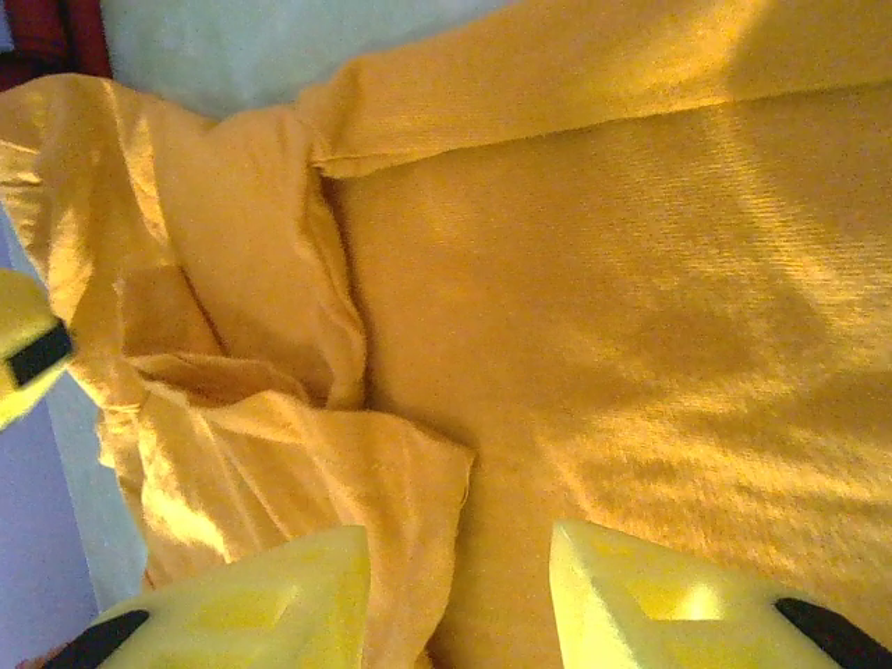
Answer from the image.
The lateral shift required before the jaws line up with the cloth seen at column 593, row 226 is 2.3 centimeters right.
The axial distance from the jaws to the cloth seen at column 593, row 226 is 2.3 centimeters.
In image space, the end effector points at the cloth seen at column 593, row 226 after moving up.
